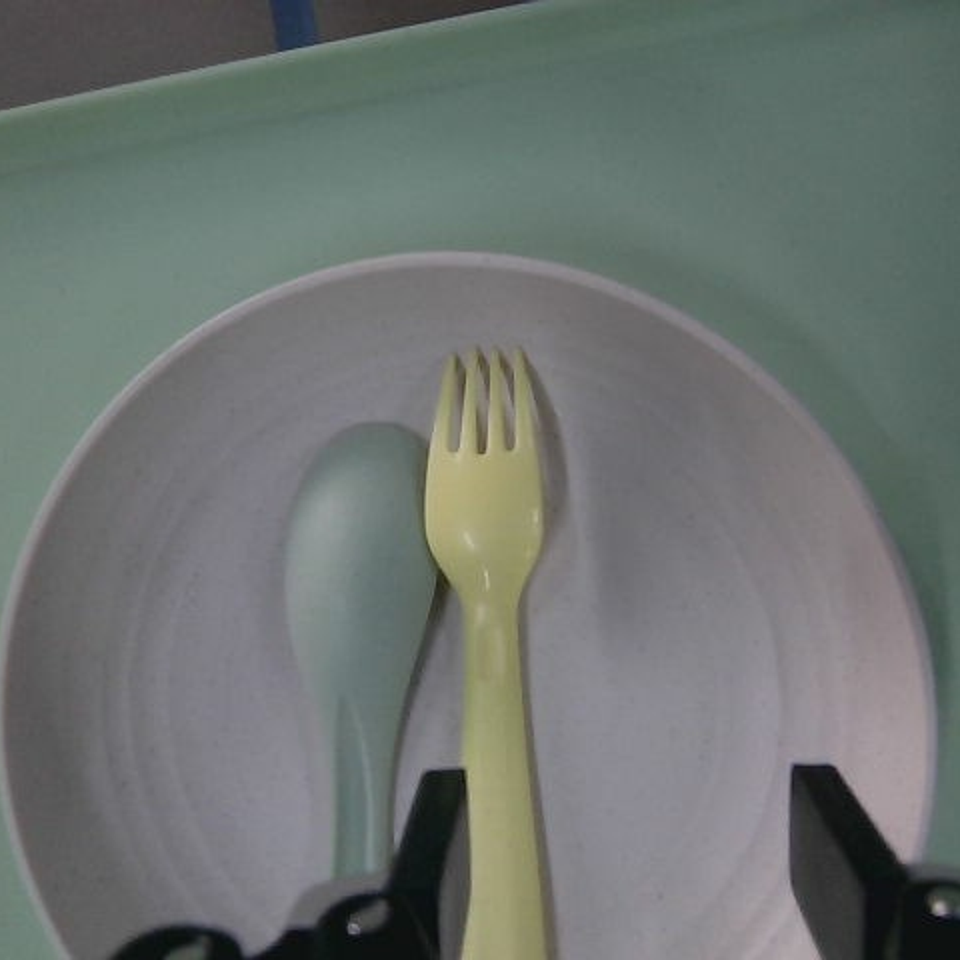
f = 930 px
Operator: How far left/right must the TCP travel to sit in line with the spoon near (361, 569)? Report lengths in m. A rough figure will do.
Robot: left by 0.06 m
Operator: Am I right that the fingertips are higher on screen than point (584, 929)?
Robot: yes
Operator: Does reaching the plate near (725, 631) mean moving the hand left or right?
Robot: right
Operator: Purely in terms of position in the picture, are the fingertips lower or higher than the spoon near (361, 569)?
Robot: lower
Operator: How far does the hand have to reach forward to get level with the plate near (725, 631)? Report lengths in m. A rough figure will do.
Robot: 0.05 m
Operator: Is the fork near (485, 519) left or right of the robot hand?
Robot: left
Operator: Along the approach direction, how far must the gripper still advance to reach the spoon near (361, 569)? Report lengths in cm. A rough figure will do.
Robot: 4 cm
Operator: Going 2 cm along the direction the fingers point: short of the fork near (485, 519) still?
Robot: yes
